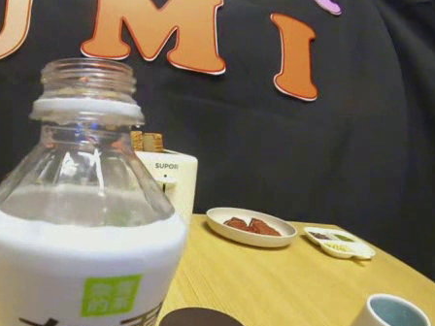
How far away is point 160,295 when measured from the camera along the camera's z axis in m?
0.078

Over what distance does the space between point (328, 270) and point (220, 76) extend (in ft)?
1.777

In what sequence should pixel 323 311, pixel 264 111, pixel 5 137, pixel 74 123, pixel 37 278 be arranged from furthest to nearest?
pixel 264 111
pixel 5 137
pixel 323 311
pixel 74 123
pixel 37 278

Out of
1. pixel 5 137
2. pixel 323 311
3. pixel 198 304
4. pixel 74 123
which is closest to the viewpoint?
pixel 74 123

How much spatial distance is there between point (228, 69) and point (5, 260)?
79.9 centimetres

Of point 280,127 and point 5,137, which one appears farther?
point 280,127

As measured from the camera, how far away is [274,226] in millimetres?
700

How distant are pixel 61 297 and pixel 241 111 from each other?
780mm

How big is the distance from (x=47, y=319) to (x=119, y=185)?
0.141ft

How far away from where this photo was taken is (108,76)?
8.3cm

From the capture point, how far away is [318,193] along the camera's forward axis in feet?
3.110

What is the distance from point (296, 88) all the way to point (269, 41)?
0.539ft

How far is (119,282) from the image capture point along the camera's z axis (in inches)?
2.54

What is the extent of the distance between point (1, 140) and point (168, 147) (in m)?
0.388

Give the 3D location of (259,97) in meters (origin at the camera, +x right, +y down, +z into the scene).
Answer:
(0.126, -0.197, 0.834)

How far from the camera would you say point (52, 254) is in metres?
0.057

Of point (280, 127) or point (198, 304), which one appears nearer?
point (198, 304)

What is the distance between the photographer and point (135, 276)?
0.220 ft

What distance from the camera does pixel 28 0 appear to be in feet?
1.992

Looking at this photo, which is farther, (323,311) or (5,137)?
(5,137)

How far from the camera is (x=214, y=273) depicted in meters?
0.391

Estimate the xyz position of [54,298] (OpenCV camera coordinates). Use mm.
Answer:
(-35, 35, 58)

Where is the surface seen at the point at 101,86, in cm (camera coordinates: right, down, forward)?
(-2.9, -2.5, 8.2)
